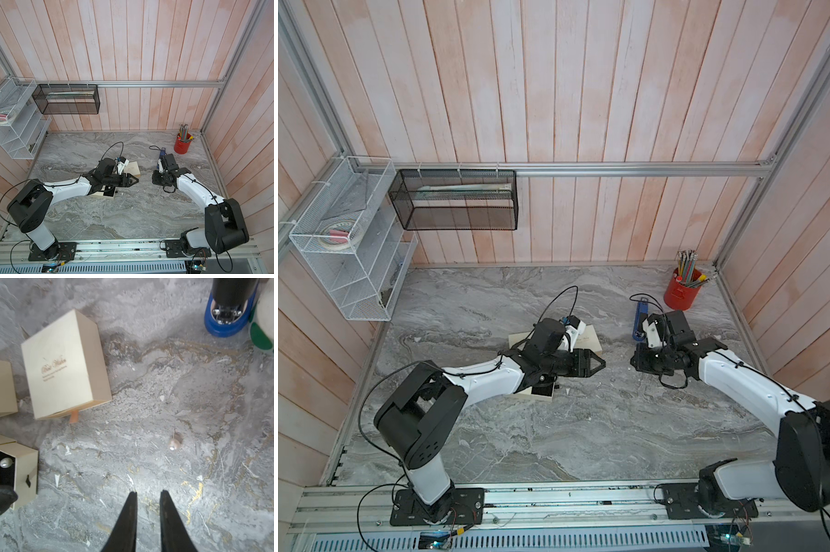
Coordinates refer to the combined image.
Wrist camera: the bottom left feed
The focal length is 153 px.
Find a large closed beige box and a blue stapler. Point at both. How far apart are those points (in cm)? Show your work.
Large closed beige box: pixel (65, 365), depth: about 17.1 cm
Blue stapler: pixel (224, 323), depth: about 13.7 cm
Offset across the image: about 16.2 cm
Depth offset = 17.1 - 13.7 = 3.4 cm
Total distance = sqrt(offset across the image^2 + depth offset^2) = sqrt(16.2^2 + 3.4^2) = 16.6 cm
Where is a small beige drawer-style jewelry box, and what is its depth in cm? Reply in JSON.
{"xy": [25, 465], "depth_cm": 22.5}
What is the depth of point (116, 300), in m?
0.185
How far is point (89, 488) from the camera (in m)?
0.212
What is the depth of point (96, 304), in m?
0.195
